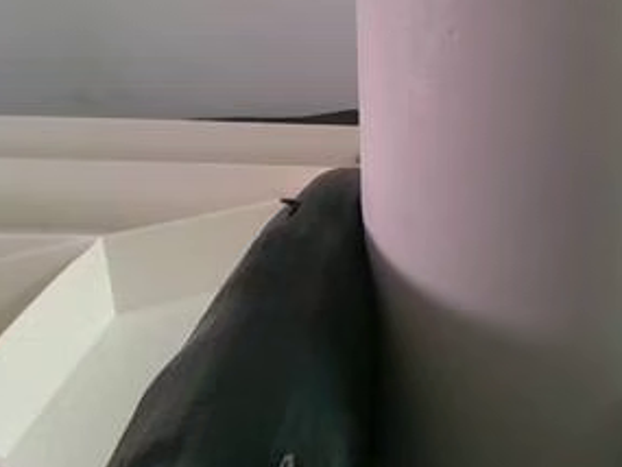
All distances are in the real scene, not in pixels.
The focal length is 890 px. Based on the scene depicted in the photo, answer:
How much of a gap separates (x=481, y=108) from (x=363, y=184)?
0.017m

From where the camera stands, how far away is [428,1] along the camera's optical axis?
0.205 ft

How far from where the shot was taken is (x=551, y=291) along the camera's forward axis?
0.213 feet

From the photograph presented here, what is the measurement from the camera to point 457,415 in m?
0.072

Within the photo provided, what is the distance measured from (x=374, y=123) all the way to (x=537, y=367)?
23mm

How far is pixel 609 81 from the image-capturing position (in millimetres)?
60

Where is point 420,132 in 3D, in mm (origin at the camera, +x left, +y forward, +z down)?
(-8, 66, -8)

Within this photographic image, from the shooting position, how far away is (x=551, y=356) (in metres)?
0.067

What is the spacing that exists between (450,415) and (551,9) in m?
0.034

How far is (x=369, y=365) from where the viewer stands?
0.074 metres

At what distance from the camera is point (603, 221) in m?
0.063

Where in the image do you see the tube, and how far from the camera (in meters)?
(561, 49), 0.059 meters

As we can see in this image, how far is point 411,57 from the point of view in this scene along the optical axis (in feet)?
0.213

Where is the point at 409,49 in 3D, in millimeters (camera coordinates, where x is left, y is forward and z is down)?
(-7, 65, -14)
